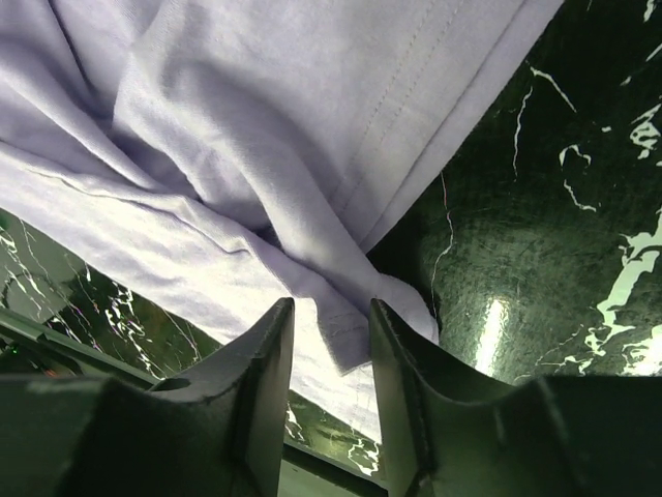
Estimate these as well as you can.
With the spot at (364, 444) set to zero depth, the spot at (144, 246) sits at -6 centimeters.
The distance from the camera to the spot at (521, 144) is 12 centimeters.
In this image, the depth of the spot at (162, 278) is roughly 24 centimeters.
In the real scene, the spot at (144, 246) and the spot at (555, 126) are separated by 20 centimeters, point to point.
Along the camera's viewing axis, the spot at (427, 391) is 7 centimeters out.
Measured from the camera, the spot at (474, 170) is 13 centimeters away.
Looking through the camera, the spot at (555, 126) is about 12 centimeters away.
